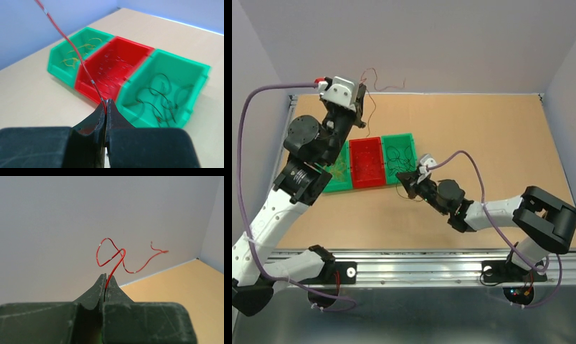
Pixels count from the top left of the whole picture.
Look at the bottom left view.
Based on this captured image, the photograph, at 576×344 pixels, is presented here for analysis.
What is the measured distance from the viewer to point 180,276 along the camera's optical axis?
81.1 cm

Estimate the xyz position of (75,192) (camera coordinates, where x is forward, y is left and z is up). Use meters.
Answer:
(0.489, 0.136, 0.248)

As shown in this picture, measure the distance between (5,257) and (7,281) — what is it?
0.386 feet

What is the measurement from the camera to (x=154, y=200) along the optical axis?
0.603m

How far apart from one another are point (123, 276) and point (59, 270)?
0.354 metres

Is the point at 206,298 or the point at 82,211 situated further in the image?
the point at 206,298

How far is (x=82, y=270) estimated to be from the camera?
2.222ft

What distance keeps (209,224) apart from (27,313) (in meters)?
0.980

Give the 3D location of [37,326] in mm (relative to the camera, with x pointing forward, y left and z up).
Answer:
(31, 17, -15)

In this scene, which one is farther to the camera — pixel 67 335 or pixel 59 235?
pixel 59 235

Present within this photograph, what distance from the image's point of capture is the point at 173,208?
0.659 metres

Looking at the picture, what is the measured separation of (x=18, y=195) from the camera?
0.438 m

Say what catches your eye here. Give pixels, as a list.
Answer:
- red wire (122, 251)

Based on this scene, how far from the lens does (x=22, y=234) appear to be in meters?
0.504

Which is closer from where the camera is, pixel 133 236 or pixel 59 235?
pixel 59 235

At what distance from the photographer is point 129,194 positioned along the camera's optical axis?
55.7 cm

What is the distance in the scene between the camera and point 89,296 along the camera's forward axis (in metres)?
0.087

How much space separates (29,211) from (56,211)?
0.286 feet
